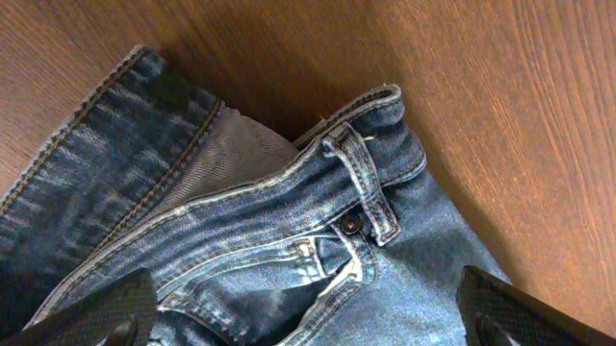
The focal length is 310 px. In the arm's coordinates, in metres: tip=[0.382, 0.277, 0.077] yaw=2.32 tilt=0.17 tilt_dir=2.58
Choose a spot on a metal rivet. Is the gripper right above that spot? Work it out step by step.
Metal rivet: at (351, 221)
Where the gripper would land: (291, 215)
Error right in the image ≈ 0.027 m
Error up in the image ≈ -0.006 m
Image right, in the arm's axes = (cos(yaw), sin(yaw)) = (cos(2.32), sin(2.32)) = (-0.681, 0.732)
Image up, in the arm's axes = (-sin(yaw), cos(yaw)) = (-0.732, -0.681)
Move = error right × image right + error up × image up = 0.027 × (-0.681, 0.732) + (-0.006) × (-0.732, -0.681) = (-0.014, 0.024) m
New position = tip + move = (0.382, 0.277) + (-0.014, 0.024) = (0.368, 0.301) m
Length of the move = √((-0.014)² + 0.024²) = 0.028 m
Lined up (within 0.02 m)? 0.028 ≥ 0.02, so no
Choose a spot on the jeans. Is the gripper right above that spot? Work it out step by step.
Jeans: at (304, 241)
Where the gripper would land: (291, 215)
Error right in the image ≈ 0.006 m
Error up in the image ≈ -0.017 m
Image right, in the arm's axes = (cos(yaw), sin(yaw)) = (cos(2.32), sin(2.32)) = (-0.681, 0.732)
Image up, in the arm's axes = (-sin(yaw), cos(yaw)) = (-0.732, -0.681)
Move = error right × image right + error up × image up = 0.006 × (-0.681, 0.732) + (-0.017) × (-0.732, -0.681) = (0.008, 0.016) m
New position = tip + move = (0.382, 0.277) + (0.008, 0.016) = (0.390, 0.293) m
Length of the move = √(0.008² + 0.016²) = 0.018 m
Lined up (within 0.02 m)? 0.018 < 0.02, so yes
